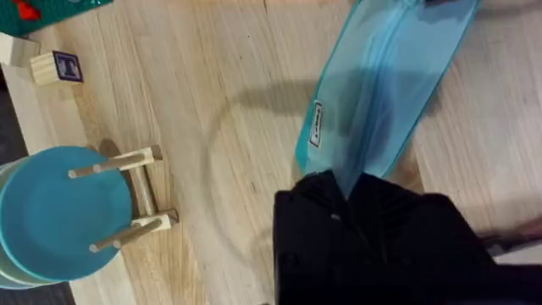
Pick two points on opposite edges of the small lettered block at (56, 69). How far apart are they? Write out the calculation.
Actual size ~ 3.2 cm
Opposite edges: (56, 51), (56, 83)
Size in the image = 83 - 51 = 32 px
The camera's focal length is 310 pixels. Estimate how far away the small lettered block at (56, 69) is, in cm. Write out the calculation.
Distance = focal length * actual size / size in the image = 310 * 3.2 / 32 = 31.0 cm
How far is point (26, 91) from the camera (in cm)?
34.9
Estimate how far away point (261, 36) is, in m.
0.276
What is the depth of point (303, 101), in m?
0.274
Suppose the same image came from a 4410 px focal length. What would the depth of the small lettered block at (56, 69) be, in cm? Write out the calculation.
Distance = focal length * actual size / size in the image = 4410 * 3.2 / 32 = 441.0 cm
